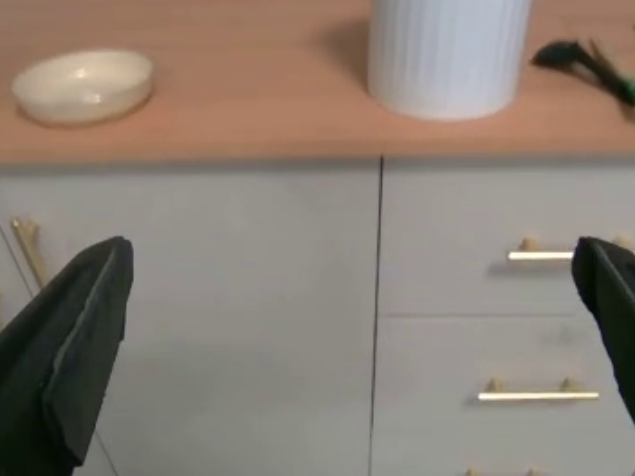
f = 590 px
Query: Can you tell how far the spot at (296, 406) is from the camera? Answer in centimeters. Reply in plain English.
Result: About 74.7 cm from the camera.
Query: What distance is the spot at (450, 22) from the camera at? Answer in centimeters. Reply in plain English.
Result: Close to 47.1 cm.
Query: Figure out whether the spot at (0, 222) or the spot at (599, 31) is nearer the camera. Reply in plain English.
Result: That would be the spot at (0, 222).
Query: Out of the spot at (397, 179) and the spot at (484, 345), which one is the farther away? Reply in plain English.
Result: The spot at (484, 345) is the more distant one.
